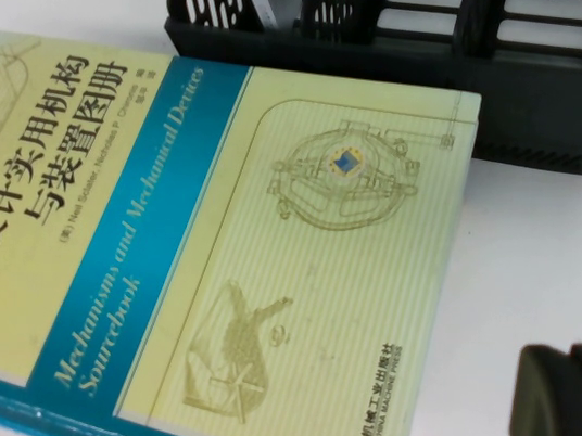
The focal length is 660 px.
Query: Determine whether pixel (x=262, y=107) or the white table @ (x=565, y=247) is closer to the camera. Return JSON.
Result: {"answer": "pixel (x=262, y=107)"}
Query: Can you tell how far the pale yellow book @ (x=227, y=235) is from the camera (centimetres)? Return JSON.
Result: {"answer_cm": 28.6}
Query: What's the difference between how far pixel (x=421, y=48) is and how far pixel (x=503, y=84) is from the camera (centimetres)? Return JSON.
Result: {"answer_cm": 10.7}
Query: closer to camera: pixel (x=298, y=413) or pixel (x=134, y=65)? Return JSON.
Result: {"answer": "pixel (x=298, y=413)"}
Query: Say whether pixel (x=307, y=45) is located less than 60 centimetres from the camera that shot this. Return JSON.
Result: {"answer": true}
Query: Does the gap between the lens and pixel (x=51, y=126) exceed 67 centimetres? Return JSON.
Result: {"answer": false}
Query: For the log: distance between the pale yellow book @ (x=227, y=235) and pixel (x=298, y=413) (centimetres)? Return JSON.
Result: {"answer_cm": 8.2}
